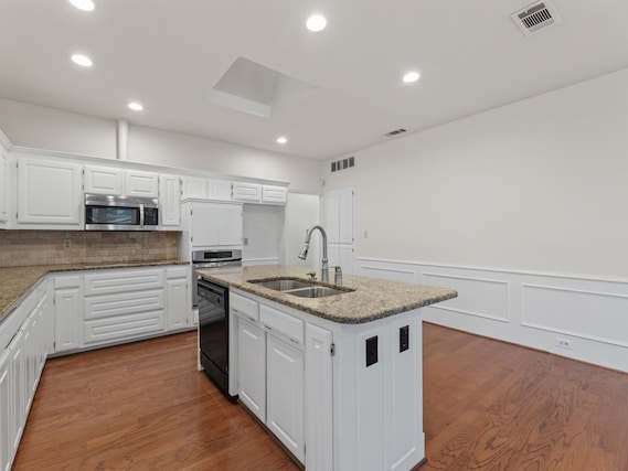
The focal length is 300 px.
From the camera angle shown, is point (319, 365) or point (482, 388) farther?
point (482, 388)

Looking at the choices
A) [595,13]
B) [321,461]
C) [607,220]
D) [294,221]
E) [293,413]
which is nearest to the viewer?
[321,461]

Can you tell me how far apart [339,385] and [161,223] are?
3.43 metres

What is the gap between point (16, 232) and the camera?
3196mm

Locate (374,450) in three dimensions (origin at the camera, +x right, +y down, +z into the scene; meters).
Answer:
(0.29, 1.05, 1.46)

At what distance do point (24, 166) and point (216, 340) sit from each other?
113 inches

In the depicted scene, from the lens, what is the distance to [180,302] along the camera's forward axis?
3781mm

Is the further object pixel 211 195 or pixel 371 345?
pixel 211 195

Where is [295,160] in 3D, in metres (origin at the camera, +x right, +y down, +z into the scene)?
(-0.40, -1.51, 5.93)

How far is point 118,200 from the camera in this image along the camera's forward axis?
3.51m

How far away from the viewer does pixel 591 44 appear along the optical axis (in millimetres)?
2620

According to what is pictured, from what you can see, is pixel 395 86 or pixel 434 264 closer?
pixel 395 86

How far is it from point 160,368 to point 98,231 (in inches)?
81.1

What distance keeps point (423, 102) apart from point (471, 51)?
3.20 feet

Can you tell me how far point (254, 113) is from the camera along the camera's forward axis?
3817mm

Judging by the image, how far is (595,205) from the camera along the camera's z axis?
3.16 meters

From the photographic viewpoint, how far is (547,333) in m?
3.41

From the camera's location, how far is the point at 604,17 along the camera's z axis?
231 cm

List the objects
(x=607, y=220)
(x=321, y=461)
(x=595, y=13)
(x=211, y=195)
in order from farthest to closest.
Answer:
(x=211, y=195) → (x=607, y=220) → (x=595, y=13) → (x=321, y=461)

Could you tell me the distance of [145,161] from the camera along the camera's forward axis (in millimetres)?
4088

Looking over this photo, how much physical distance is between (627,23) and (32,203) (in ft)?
18.5

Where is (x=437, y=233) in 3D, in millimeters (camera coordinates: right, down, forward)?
(1783, -33, 4414)

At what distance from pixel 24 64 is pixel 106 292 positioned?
2.34 meters
